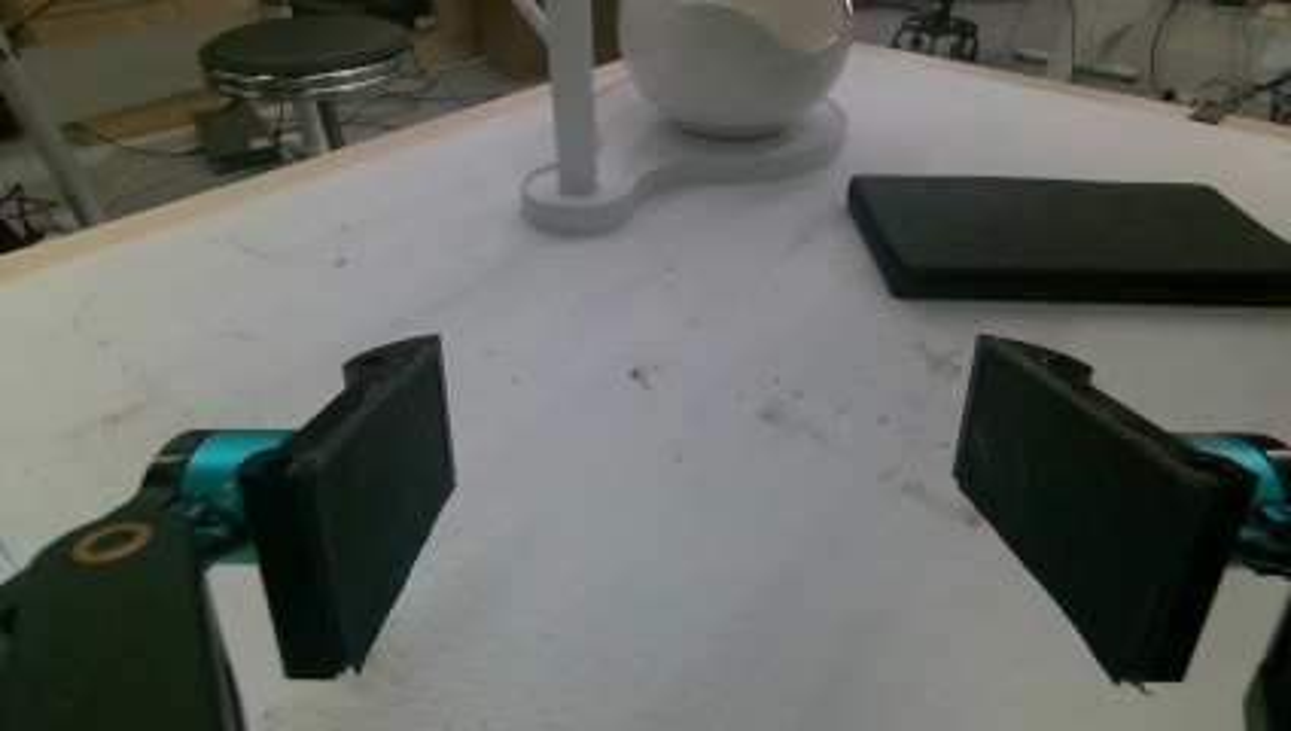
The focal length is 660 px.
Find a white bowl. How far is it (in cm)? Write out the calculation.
Position in the image: (732, 62)
Opposite edges: (628, 68), (841, 68)
Apparent span = 841 - 628 = 213 px
Actual span ≈ 11.9 cm
Depth = focal length × actual span / apparent span = 660 × 11.9 / 213 = 36.9 cm
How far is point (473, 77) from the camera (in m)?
2.537
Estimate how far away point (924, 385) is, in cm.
24.5
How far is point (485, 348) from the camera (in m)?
0.256
